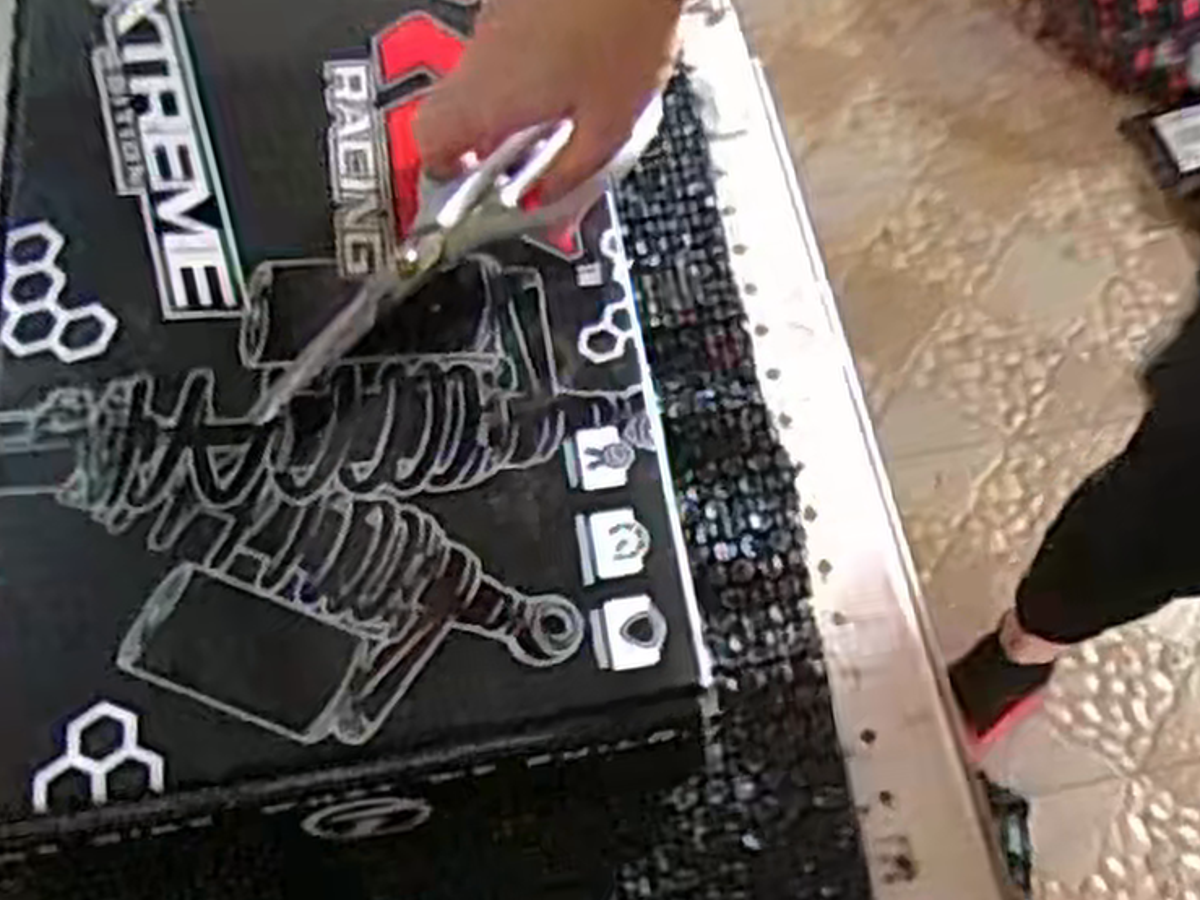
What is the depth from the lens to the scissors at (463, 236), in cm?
48.8
